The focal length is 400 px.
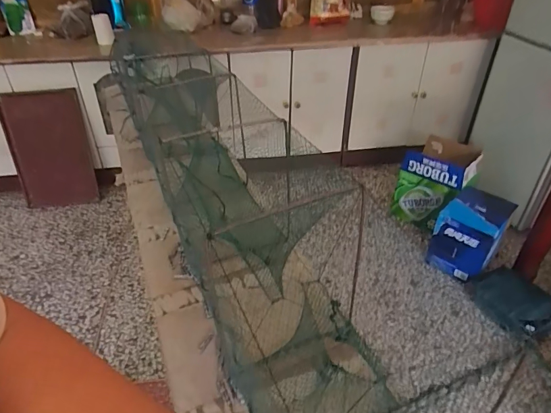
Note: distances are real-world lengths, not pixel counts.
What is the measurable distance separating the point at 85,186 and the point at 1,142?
0.405m

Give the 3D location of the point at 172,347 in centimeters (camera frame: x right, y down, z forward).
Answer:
(-16.3, 22.4, 62.2)

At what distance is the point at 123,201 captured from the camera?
198.4cm

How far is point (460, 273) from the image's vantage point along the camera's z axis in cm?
160.2

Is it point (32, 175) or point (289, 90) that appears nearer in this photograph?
point (32, 175)

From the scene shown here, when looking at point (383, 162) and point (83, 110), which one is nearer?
point (83, 110)

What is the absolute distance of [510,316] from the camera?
1.408 meters

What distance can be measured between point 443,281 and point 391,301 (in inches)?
9.43

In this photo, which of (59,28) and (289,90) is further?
(289,90)

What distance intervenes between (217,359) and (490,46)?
212.8 cm

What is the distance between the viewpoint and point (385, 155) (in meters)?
2.390

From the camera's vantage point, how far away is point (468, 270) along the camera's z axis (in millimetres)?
1594

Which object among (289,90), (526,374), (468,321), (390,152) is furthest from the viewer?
(390,152)

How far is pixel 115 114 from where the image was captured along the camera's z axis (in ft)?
4.235

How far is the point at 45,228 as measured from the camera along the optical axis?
179.5 cm

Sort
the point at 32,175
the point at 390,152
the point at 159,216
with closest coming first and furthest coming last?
the point at 159,216 → the point at 32,175 → the point at 390,152

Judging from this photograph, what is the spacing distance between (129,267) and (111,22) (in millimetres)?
1110

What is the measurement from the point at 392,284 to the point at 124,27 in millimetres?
1642

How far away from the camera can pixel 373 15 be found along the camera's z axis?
7.407 feet

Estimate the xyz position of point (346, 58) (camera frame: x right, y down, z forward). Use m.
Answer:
(0.356, -0.744, 2.013)

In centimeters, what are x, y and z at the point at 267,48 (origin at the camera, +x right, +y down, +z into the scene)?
(-4.1, -73.7, 185.0)

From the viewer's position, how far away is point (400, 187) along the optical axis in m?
1.916

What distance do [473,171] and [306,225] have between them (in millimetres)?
737
